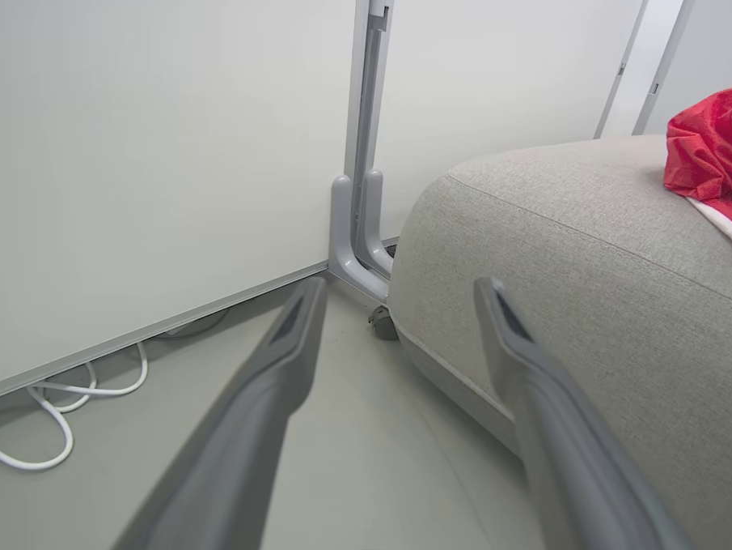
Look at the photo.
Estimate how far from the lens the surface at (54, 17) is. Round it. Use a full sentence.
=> Looking through the camera, the surface at (54, 17) is about 36 cm away.
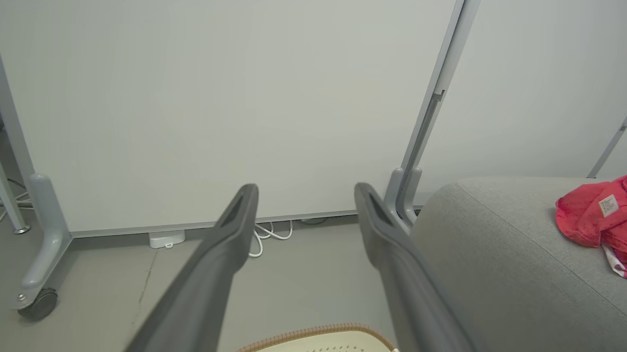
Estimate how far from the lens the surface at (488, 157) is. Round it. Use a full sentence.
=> Looking through the camera, the surface at (488, 157) is about 95 cm away.
